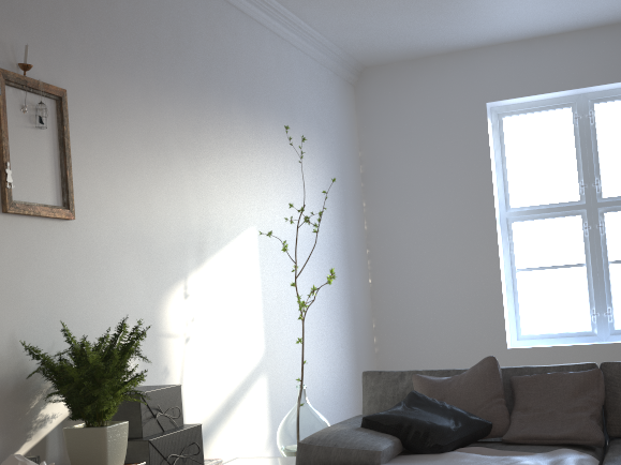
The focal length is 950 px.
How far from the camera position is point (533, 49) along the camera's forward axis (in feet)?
21.9

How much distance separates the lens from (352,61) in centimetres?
678

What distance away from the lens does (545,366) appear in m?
4.34

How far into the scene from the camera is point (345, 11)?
18.6 ft

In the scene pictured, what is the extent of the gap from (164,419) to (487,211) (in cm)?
384

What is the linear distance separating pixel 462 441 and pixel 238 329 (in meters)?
1.29

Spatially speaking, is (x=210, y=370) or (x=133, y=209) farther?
(x=210, y=370)

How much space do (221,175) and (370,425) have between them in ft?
4.77

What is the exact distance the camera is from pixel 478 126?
267 inches

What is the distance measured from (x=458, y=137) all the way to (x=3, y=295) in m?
4.46

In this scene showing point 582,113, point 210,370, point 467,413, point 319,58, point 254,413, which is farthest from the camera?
point 582,113

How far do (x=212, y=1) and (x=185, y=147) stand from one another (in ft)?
2.96

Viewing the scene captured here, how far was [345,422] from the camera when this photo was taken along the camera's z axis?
4068mm

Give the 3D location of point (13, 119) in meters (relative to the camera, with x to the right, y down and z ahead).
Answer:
(-0.98, -0.37, 3.08)

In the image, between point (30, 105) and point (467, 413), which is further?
point (467, 413)

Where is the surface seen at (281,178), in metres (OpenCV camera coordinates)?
(-0.17, -0.31, 5.43)

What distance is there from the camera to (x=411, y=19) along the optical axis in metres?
5.96

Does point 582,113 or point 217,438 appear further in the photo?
point 582,113

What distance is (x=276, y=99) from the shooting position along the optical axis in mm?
5483

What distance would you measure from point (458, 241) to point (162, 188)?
3223mm

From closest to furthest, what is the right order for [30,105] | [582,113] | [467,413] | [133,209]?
[30,105], [133,209], [467,413], [582,113]

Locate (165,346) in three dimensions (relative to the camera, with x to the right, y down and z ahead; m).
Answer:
(-0.60, 0.47, 3.91)

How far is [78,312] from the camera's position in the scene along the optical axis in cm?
332
